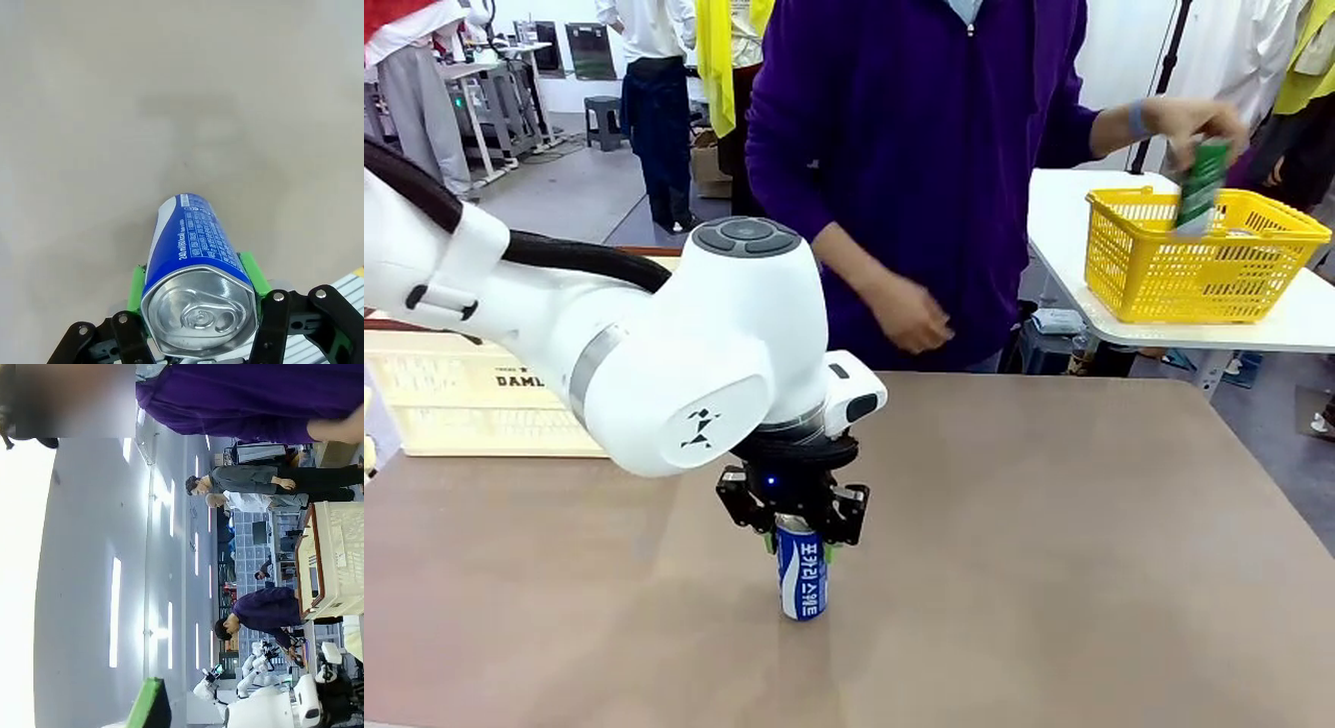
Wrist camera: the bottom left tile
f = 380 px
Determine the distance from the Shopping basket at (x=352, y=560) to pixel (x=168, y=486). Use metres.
3.65
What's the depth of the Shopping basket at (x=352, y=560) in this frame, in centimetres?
84
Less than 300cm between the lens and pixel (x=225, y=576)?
no
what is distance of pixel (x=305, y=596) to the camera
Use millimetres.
1185
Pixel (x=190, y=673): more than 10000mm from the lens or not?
no
